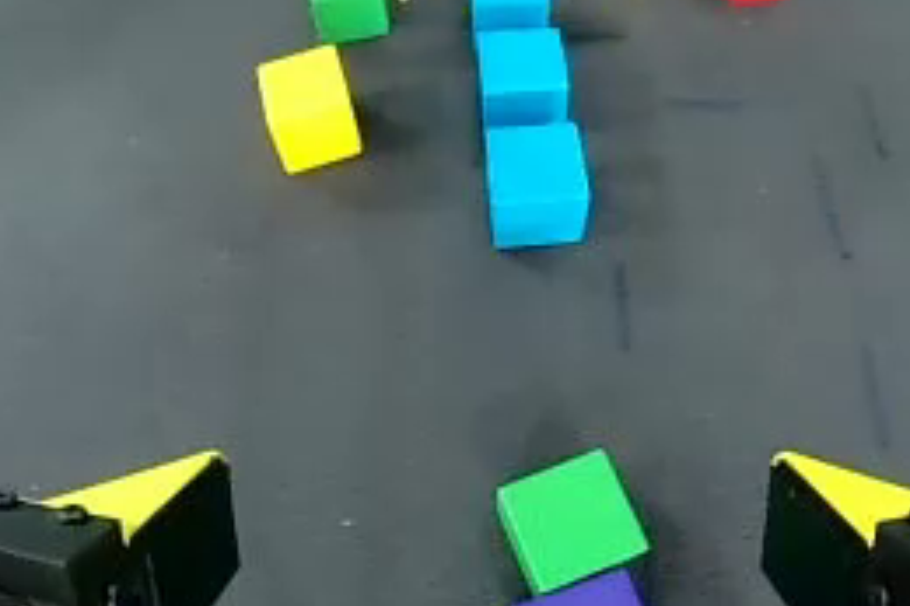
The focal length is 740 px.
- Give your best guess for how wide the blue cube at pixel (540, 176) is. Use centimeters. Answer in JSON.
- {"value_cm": 3.0}
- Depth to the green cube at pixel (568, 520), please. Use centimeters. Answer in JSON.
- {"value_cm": 17.4}
